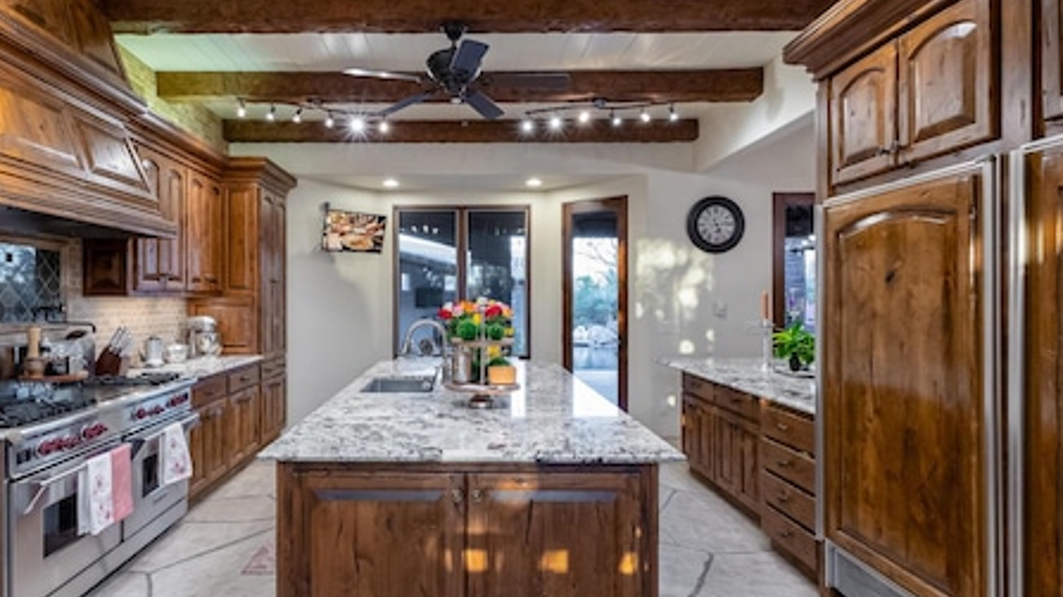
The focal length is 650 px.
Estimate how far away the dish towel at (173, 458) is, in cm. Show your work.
Endpoints: (168, 425), (177, 482)
Real size ~ 32.3 cm
Size in pixels = sqrt((177 - 168)**2 + (482 - 425)**2) = 58 px
Distance = focal length * real size / size in pixels = 650 * 32.3 / 58 = 362.0 cm
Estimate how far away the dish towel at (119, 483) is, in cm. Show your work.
Endpoints: (120, 445), (123, 519)
Real size ~ 34.8 cm
Size in pixels = sqrt((123 - 120)**2 + (519 - 445)**2) = 74 px
Distance = focal length * real size / size in pixels = 650 * 34.8 / 74 = 305.7 cm
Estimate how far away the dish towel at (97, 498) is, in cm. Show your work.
Endpoints: (93, 457), (96, 534)
Real size ~ 34.0 cm
Size in pixels = sqrt((96 - 93)**2 + (534 - 457)**2) = 77 px
Distance = focal length * real size / size in pixels = 650 * 34.0 / 77 = 287.0 cm
